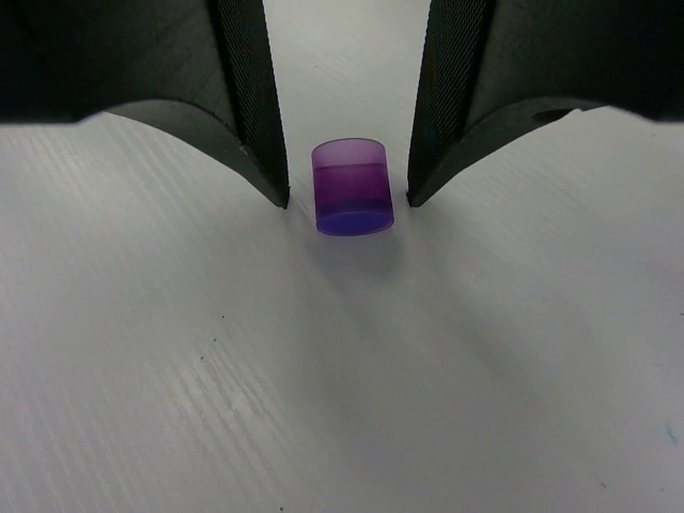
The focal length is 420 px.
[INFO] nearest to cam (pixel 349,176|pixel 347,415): pixel 347,415
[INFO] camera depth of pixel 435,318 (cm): 13
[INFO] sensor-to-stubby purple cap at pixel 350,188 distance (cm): 14
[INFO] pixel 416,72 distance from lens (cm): 18
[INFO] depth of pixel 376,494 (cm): 11
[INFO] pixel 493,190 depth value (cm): 15
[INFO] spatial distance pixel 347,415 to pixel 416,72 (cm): 15
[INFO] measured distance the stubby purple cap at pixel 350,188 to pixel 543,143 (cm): 8
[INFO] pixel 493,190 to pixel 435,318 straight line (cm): 6
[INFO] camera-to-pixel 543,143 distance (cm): 16
